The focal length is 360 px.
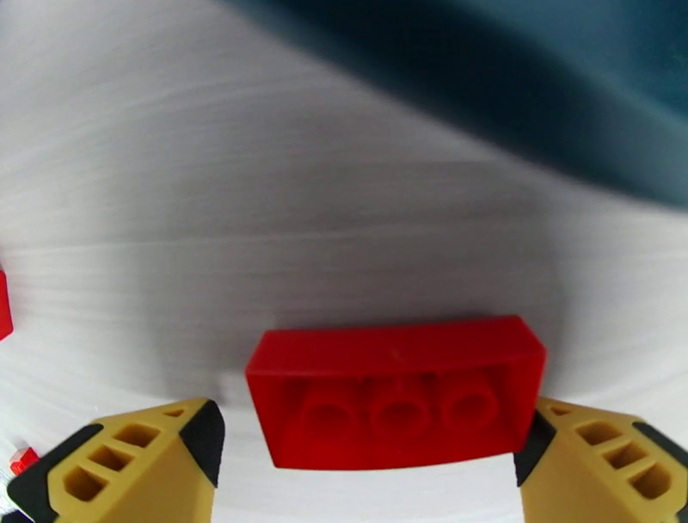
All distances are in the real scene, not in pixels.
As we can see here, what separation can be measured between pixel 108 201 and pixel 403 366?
8.7 cm

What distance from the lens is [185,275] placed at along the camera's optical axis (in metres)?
0.086

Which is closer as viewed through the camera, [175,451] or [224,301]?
[175,451]

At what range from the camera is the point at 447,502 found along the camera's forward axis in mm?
109

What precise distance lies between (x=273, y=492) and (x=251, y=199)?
0.104 m

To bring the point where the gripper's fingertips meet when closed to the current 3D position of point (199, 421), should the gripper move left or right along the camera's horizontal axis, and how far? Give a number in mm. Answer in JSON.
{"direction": "left", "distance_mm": 42}

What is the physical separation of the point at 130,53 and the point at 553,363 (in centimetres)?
14.8

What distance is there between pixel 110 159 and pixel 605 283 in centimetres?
14.3

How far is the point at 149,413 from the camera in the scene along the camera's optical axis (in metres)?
0.073

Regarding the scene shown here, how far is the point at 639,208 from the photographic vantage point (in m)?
0.078

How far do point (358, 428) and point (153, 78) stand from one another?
0.098 meters

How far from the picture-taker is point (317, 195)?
0.080 metres

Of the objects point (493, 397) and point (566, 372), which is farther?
point (566, 372)

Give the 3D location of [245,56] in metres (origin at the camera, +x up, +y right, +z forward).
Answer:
(0.046, -0.025, 0.071)

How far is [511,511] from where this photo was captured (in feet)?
0.371

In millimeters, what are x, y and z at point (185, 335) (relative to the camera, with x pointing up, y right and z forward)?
(-22, -47, 91)

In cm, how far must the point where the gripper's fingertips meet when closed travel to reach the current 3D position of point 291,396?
2.8

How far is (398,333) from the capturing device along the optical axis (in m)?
0.083

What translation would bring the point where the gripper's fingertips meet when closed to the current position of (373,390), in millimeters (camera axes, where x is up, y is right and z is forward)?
(20, 2, -18)

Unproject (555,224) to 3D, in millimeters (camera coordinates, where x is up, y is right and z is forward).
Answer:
(8, 50, 80)

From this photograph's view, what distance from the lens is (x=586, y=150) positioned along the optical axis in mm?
75

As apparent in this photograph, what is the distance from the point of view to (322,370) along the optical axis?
7.0 centimetres

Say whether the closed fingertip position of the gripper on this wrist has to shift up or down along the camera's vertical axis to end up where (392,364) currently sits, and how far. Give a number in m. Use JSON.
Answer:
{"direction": "up", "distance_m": 0.026}

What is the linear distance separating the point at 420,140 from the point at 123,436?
9.9 centimetres

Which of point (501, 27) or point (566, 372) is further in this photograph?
point (566, 372)
